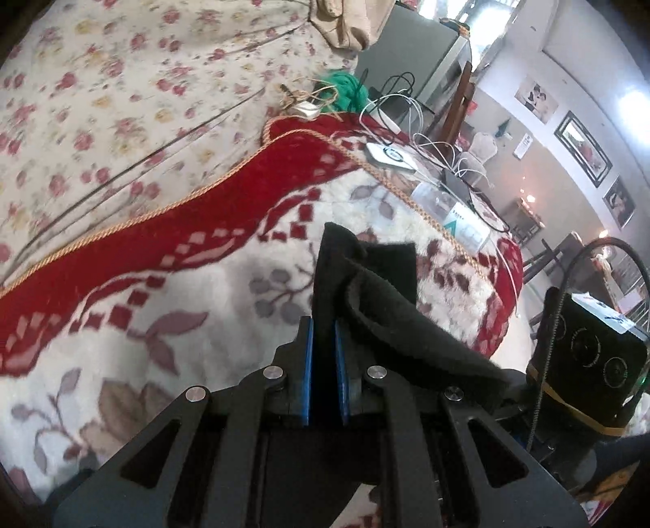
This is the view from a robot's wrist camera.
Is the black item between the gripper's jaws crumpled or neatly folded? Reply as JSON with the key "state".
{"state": "crumpled"}
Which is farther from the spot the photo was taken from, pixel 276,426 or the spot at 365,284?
It's the spot at 365,284.
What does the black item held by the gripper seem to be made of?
Soft fabric
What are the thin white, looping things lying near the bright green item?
They are white cables, lying in a tangle.
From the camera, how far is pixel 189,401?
Around 6.1 centimeters.
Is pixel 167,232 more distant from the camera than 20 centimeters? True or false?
True
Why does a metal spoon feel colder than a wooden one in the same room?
Metal conducts heat away from your hand faster than wood does, so it feels colder even at the same temperature.
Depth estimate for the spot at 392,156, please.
It's about 40.9 centimeters away.
